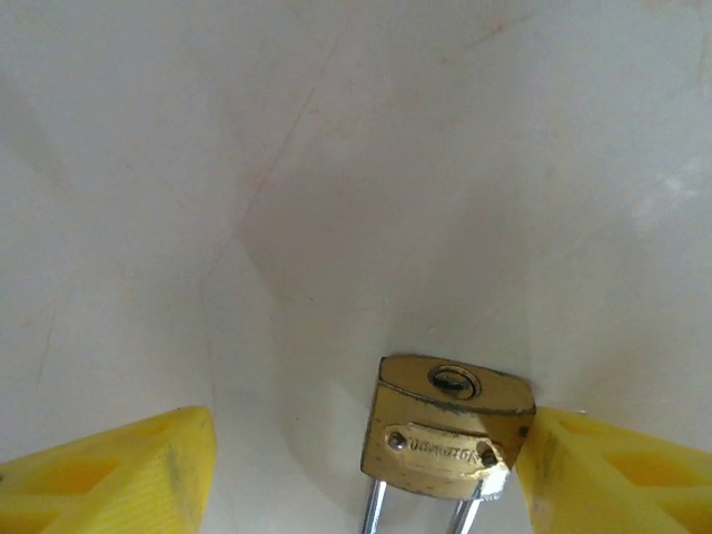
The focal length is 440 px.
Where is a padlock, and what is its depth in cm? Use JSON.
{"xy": [451, 422], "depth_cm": 7.7}
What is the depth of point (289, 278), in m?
0.086
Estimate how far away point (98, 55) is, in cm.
7.3
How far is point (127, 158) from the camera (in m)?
0.081
